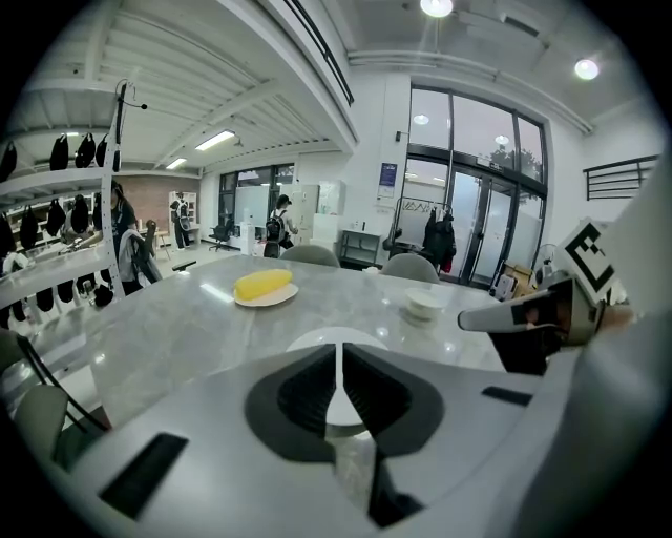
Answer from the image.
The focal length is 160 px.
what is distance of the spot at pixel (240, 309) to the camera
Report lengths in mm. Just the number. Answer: 298
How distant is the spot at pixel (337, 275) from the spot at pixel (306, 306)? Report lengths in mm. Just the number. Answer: 226
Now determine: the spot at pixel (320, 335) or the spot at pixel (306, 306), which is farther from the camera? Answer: spot at pixel (306, 306)
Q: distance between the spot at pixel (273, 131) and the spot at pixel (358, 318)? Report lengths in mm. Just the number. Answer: 3750
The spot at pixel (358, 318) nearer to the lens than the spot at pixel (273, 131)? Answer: yes
